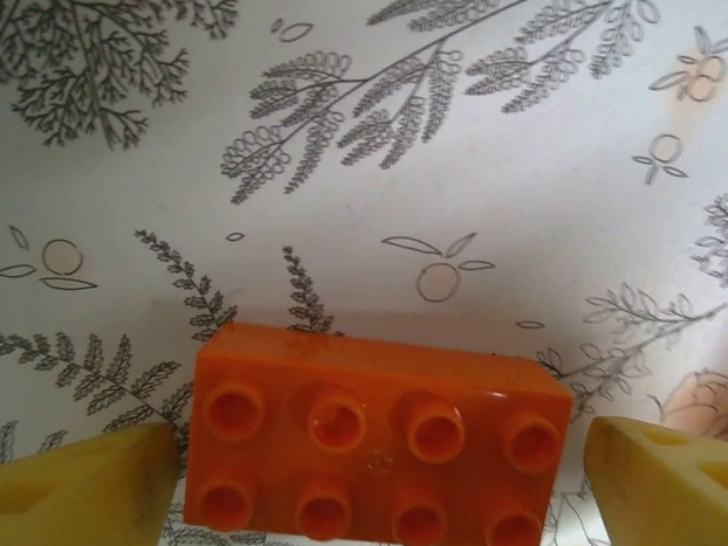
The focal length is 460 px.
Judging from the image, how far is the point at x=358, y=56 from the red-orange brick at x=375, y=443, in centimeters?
6.9
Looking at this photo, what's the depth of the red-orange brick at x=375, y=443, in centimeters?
7.7
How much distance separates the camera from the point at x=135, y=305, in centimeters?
9.0
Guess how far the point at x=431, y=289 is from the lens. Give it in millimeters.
92
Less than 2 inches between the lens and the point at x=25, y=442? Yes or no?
no
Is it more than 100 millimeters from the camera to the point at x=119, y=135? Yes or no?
no
